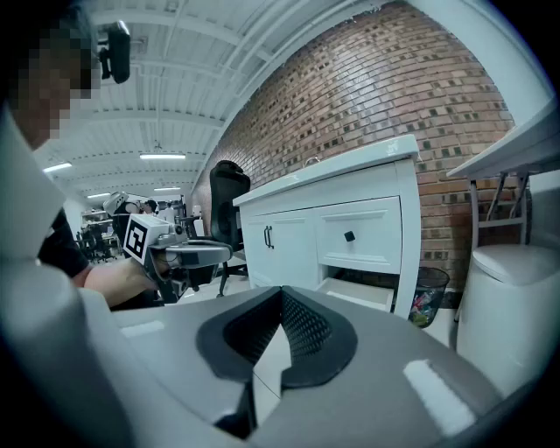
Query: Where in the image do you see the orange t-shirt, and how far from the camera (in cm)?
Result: I can't tell, because I don't see any orange t-shirt.
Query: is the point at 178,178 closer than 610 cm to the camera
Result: Yes
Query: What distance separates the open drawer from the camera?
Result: Around 38.1 cm.
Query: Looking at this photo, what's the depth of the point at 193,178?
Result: Around 410.6 cm.
